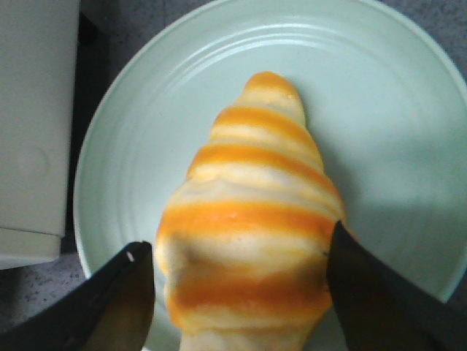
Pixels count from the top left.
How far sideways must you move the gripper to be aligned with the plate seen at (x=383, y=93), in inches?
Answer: About 2.8 inches right, I think.
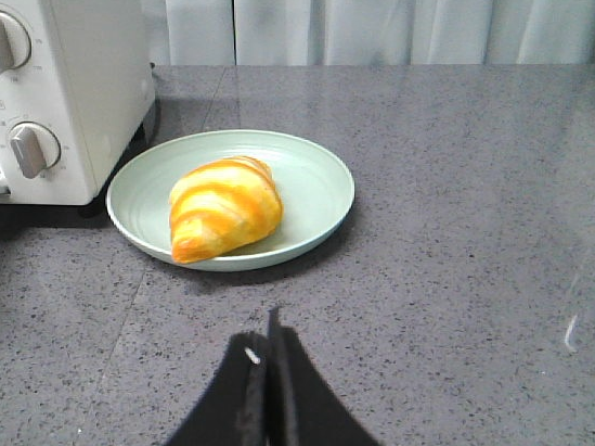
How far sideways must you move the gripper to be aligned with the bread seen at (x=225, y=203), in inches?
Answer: About 0.9 inches left, I think.
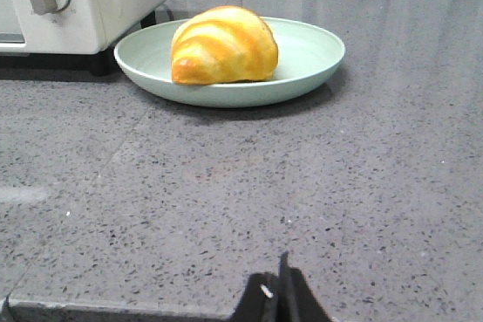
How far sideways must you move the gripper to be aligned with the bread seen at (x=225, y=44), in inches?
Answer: About 1.4 inches left, I think.
